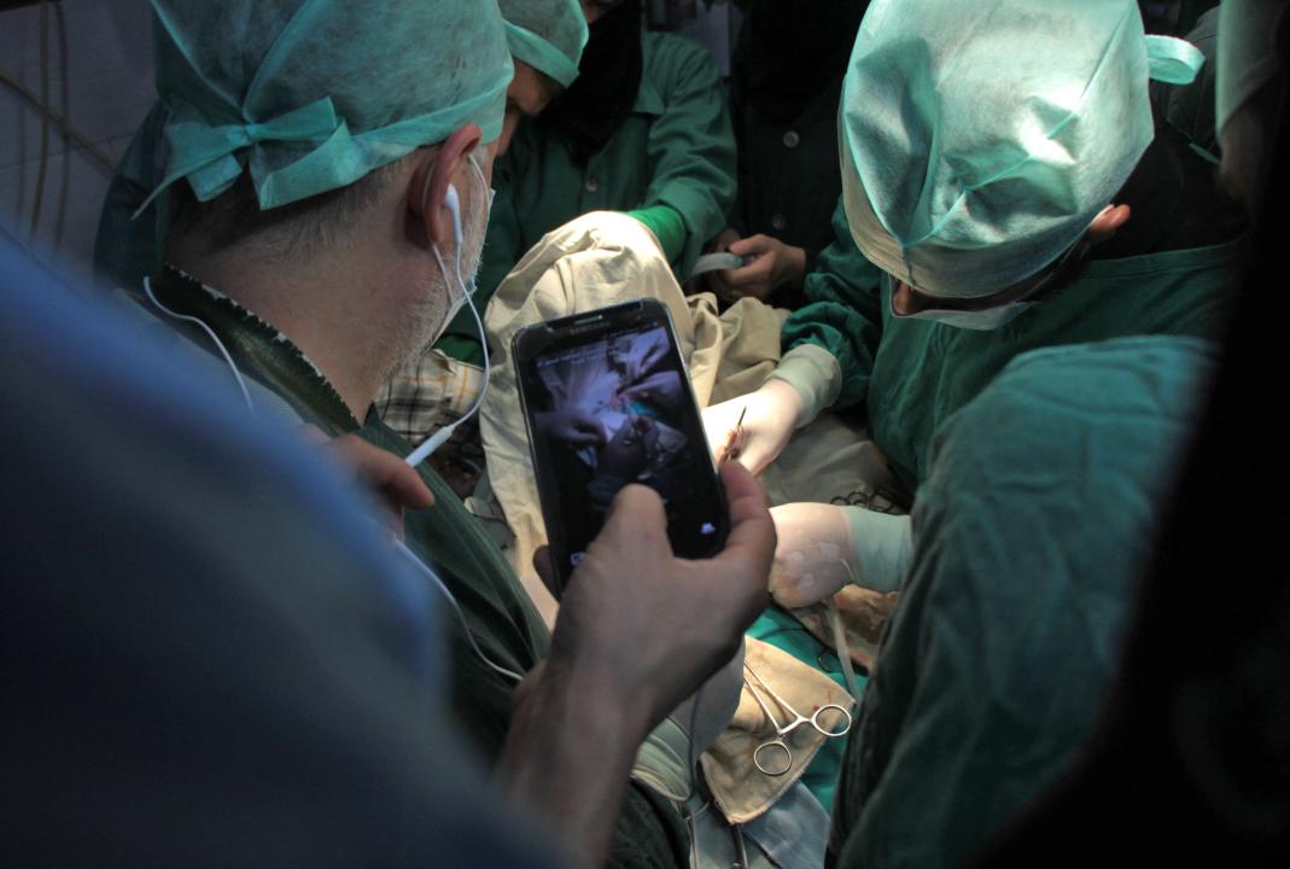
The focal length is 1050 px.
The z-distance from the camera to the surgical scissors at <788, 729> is 77.3 centimetres.
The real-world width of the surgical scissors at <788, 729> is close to 7.6 centimetres.
